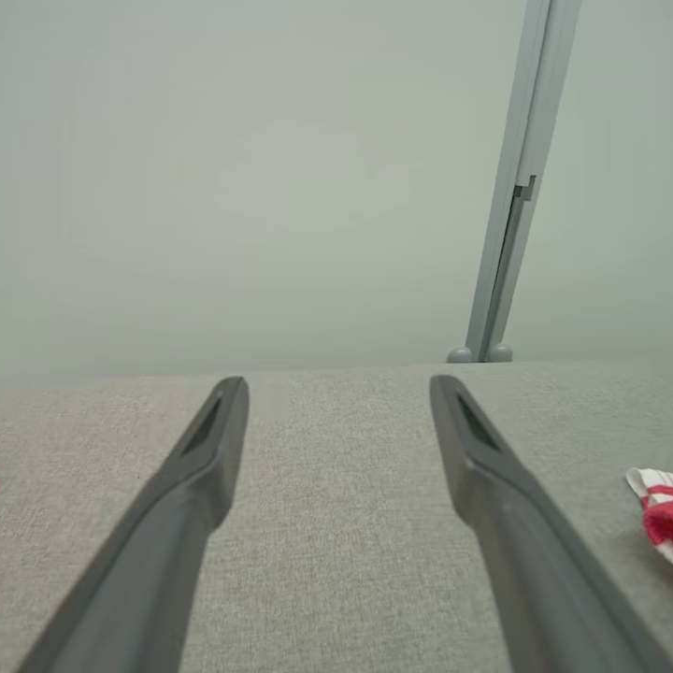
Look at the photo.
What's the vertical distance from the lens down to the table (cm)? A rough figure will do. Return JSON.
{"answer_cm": 19}
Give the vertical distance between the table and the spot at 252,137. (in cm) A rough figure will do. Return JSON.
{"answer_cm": 19}
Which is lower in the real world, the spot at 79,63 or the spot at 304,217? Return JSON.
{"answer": "spot at 304,217"}
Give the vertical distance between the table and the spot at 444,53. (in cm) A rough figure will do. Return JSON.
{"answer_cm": 28}
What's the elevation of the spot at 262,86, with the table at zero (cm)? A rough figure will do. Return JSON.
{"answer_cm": 24}
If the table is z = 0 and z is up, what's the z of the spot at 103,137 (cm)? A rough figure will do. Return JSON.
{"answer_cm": 19}
